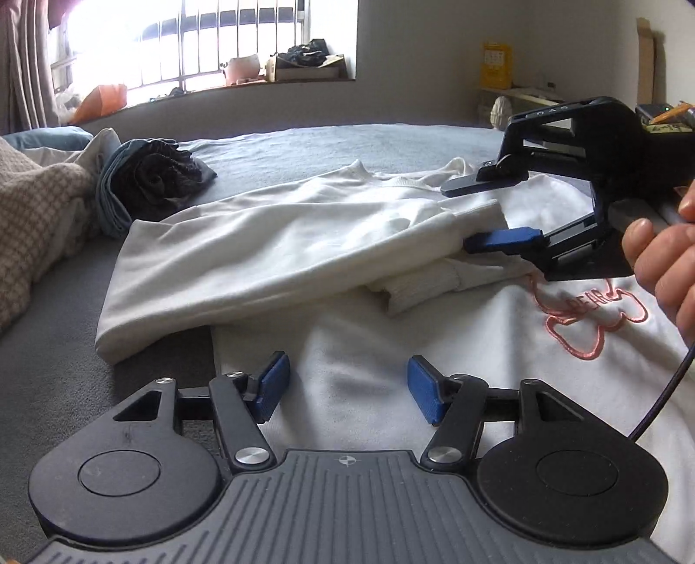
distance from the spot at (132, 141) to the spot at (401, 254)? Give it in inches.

14.3

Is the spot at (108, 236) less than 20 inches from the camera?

Yes

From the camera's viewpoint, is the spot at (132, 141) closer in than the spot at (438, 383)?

No

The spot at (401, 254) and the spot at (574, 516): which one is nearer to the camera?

spot at (574, 516)

